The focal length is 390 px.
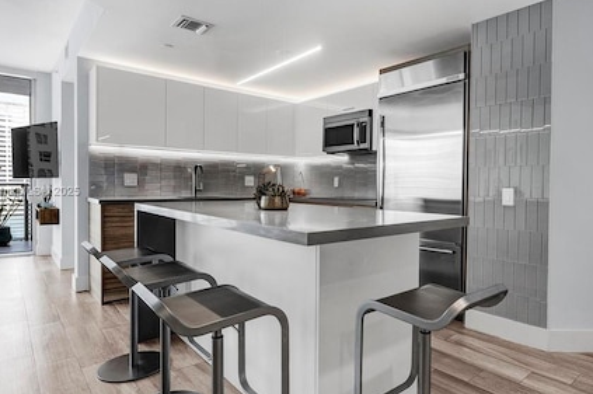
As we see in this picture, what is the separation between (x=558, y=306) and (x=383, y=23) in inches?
95.8

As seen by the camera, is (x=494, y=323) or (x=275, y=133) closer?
(x=494, y=323)

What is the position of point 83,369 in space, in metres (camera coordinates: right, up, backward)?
(-1.26, -1.04, -2.54)

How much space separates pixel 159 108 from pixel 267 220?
3307mm

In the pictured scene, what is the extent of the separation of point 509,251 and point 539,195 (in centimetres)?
46

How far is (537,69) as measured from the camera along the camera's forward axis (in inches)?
96.6

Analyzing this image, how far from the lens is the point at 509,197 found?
2616 millimetres

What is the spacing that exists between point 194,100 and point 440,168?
2980mm

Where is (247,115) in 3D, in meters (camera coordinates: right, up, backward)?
(-0.60, 1.06, -5.09)

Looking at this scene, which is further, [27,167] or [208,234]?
[27,167]

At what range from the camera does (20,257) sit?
6.31 m

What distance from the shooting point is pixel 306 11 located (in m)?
2.81

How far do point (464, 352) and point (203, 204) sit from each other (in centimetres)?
209

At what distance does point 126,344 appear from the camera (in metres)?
2.92

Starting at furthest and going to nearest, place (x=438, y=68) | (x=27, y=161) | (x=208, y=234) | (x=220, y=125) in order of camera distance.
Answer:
1. (x=27, y=161)
2. (x=220, y=125)
3. (x=438, y=68)
4. (x=208, y=234)

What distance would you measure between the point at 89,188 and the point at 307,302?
12.2ft

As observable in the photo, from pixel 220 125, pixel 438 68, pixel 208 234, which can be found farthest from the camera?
pixel 220 125

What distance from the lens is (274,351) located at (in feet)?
6.15

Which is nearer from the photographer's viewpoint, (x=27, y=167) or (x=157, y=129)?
(x=157, y=129)

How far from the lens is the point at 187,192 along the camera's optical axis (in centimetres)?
508

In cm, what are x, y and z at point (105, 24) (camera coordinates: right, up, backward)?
(-151, 140, -335)

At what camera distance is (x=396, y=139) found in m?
3.58

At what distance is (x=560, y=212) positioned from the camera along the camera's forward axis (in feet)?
7.90
